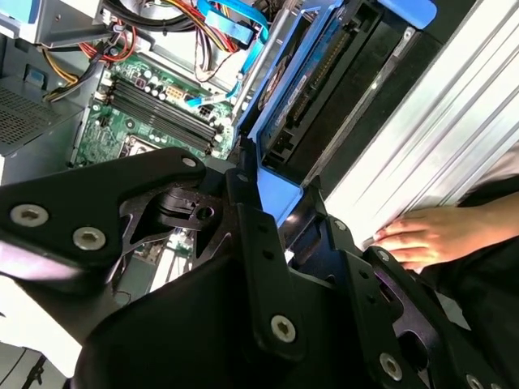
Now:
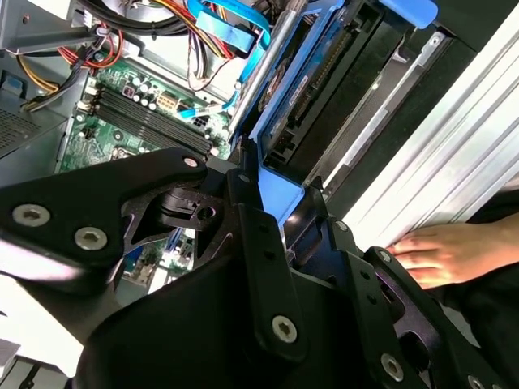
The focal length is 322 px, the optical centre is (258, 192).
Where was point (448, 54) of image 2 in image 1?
[419, 46]
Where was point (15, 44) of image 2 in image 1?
[49, 39]
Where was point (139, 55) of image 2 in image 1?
[150, 50]
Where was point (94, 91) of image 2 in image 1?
[109, 83]
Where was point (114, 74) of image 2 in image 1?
[127, 67]
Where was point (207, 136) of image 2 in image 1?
[211, 124]
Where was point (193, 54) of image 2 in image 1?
[199, 48]
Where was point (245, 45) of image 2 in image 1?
[245, 38]
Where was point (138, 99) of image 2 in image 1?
[149, 90]
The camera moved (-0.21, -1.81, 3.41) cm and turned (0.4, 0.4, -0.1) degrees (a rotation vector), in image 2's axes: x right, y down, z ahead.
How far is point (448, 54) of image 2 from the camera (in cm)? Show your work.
Match in image 1: (419, 46)
Lens distortion: small
Without the rotation = (419, 46) rotated by (-0.4, -0.4, 0.1) degrees = (416, 49)
Shift in x = 416 − 448 = -32 px
Pixels from centre = 416 − 258 = 158 px
Depth = (focal length × move right − pixels from centre × move ahead) / shift = (322 × (-0.21) − 158 × 3.41) / (-32) = (-67.62 − 538.78) / (-32) = -606.4 / (-32) = 18.9 cm
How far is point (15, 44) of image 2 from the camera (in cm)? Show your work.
Match in image 1: (49, 39)
Lens distortion: small
Without the rotation = (49, 39) rotated by (-0.4, -0.4, 0.1) degrees = (47, 41)
Shift in x = 47 − 15 = 32 px
Pixels from centre = 47 − 258 = -211 px
Depth = (focal length × move right − pixels from centre × move ahead) / shift = (322 × (-0.21) − (-211) × 3.41) / 32 = (-67.62 − (-719.51)) / 32 = 651.89 / 32 = 20.4 cm
